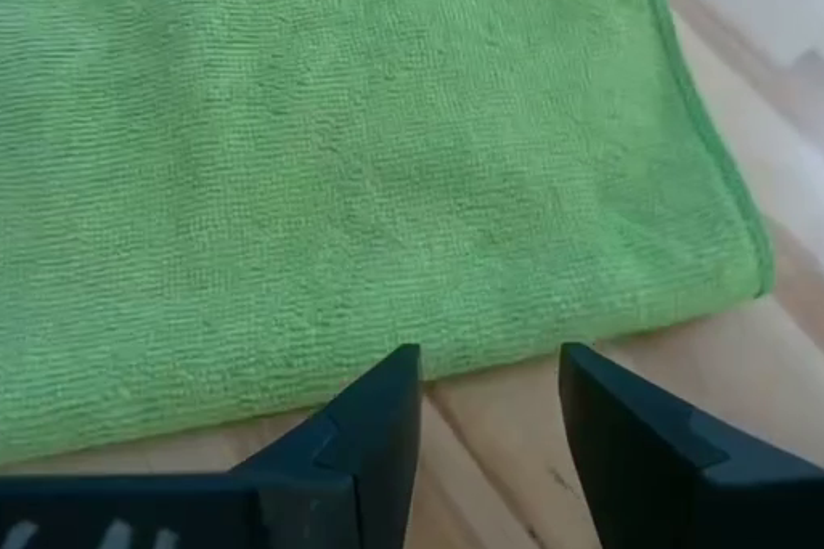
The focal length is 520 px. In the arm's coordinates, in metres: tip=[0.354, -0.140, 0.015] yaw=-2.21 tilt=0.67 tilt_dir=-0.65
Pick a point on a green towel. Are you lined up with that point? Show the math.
Green towel: at (272, 178)
Going straight down, the gripper lands at: (487, 378)
Offset right in the image ≈ -0.059 m
Offset up in the image ≈ 0.054 m
Image right, in the arm's axes = (cos(yaw), sin(yaw)) = (cos(-2.21), sin(-2.21)) = (-0.597, -0.803)
Image up, in the arm's axes = (-sin(yaw), cos(yaw)) = (0.803, -0.597)
Move = offset right · image right + offset up · image up = -0.059 · (-0.597, -0.803) + 0.054 · (0.803, -0.597) = (0.079, 0.015) m
Target = tip + move = (0.354, -0.140) + (0.079, 0.015) = (0.433, -0.125) m
Distance to move = √(0.079² + 0.015²) = 0.080 m
Lined up (within 0.02 m)? 0.080 ≥ 0.02, so no
